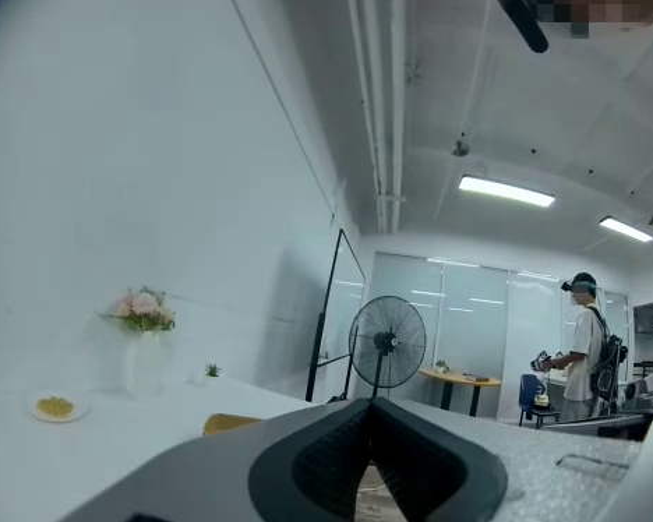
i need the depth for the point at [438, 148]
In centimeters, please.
Roughly 246.1 cm.

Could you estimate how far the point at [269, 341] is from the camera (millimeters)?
Roughly 1257 mm.

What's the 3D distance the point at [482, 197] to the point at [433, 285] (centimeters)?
Roughly 171.1 cm.

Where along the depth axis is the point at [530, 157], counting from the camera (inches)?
Roughly 81.3 in.

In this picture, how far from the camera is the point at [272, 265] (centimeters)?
Roughly 125.7 cm.

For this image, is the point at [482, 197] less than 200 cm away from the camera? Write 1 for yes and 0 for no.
0

